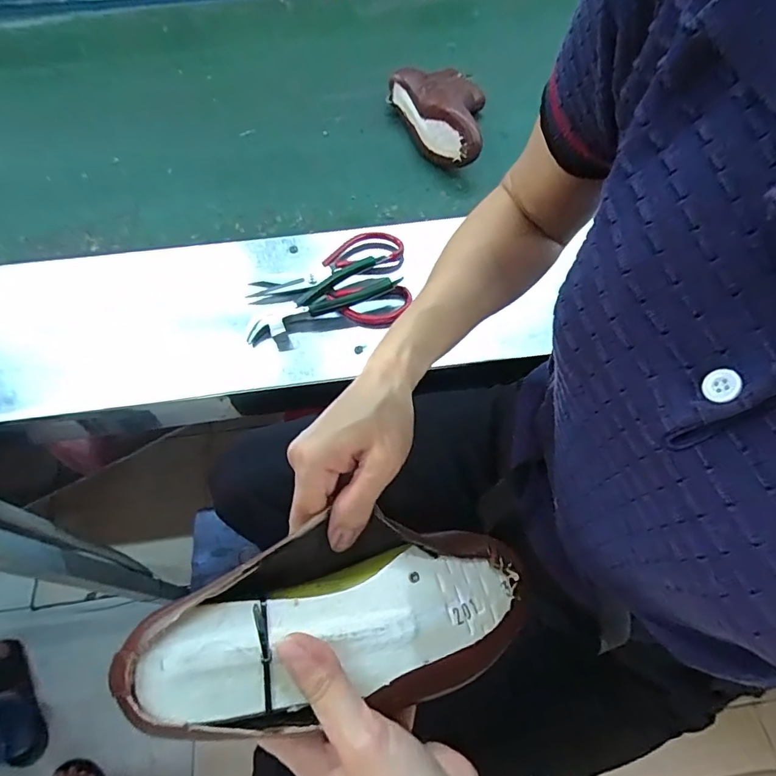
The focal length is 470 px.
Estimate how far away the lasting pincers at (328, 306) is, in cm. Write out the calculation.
Edges: (246, 339), (401, 278)
Actual span ≈ 19.9 cm
Apparent span = √((401 − 246)² + (339 − 278)²) = 167 px
Depth = focal length × actual span / apparent span = 470 × 19.9 / 167 = 56.0 cm
